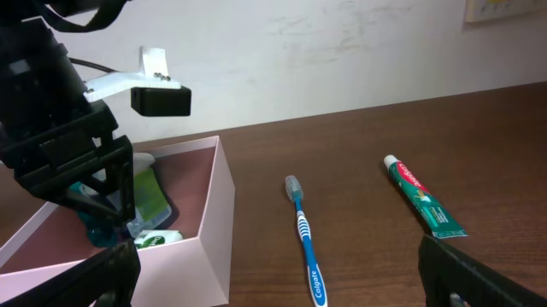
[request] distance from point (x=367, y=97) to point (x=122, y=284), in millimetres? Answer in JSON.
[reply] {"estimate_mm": 577}
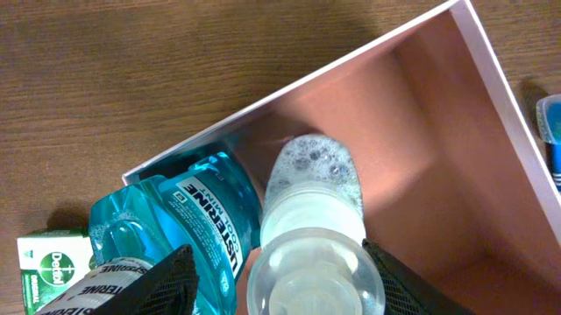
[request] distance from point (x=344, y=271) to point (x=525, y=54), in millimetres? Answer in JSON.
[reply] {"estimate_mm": 254}
